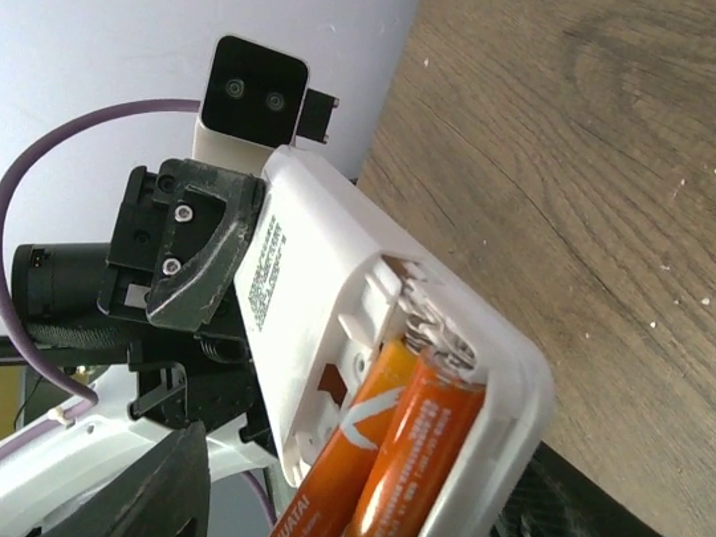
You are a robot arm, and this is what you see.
Estimate the real-world distance between the spot at pixel (84, 366) and the spot at pixel (337, 166). In centimeters, please. Digits only.
=> 41.7
Which has the lower depth value, the spot at pixel (32, 524) or the spot at pixel (175, 173)?
=> spot at pixel (175, 173)
Out of the spot at pixel (337, 166) and the spot at pixel (340, 422), which is closer in?
=> spot at pixel (340, 422)
